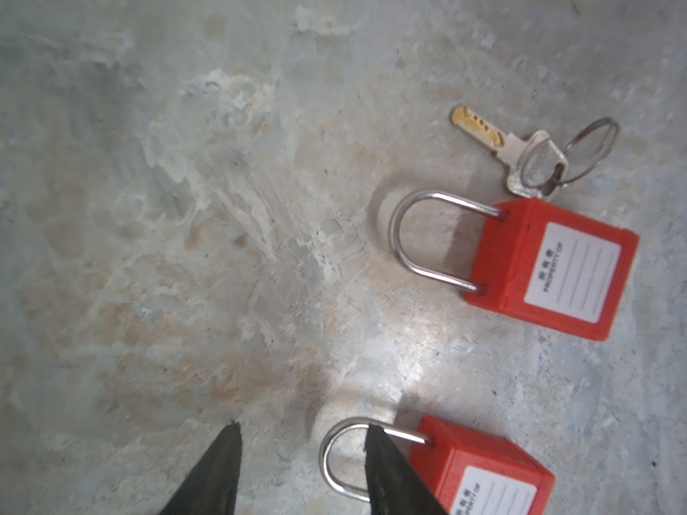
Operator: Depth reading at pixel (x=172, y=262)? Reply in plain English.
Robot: I'd say 100 millimeters.
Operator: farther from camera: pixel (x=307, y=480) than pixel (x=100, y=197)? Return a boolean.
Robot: true
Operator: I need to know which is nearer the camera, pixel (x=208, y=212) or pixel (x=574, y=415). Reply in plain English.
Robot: It looks like pixel (x=208, y=212) is nearer.
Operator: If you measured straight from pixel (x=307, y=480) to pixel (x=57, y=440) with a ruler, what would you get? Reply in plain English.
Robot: Just about 99 millimeters.
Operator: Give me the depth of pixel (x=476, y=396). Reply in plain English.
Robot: 131 millimeters from the camera.
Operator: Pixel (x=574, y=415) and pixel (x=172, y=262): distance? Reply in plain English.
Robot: My estimate is 184 millimeters.
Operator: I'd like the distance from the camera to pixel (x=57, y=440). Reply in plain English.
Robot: 92 millimeters or so.
